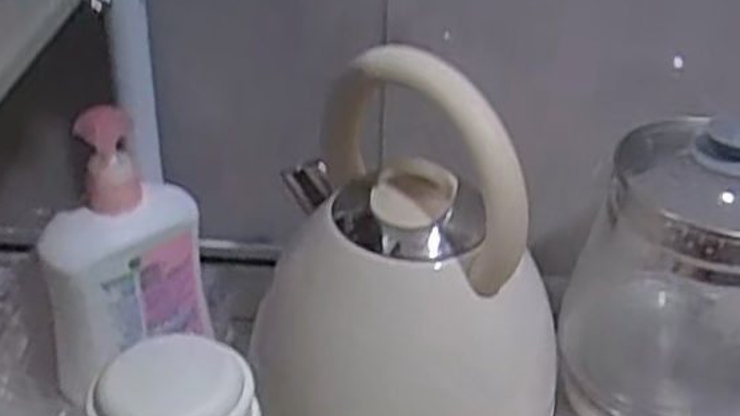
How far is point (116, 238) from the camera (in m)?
0.56
